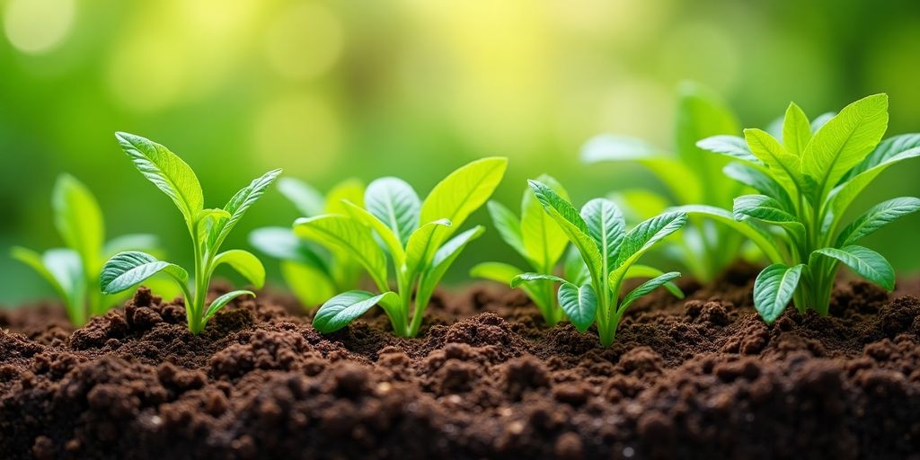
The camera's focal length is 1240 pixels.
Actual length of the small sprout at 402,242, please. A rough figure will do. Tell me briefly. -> 4 inches end to end.
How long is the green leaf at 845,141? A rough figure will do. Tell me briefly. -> Around 2 inches, longest side.
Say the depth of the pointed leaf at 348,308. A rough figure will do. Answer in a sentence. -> It's roughly 21 inches from the lens.
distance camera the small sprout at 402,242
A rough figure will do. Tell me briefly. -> Close to 22 inches.
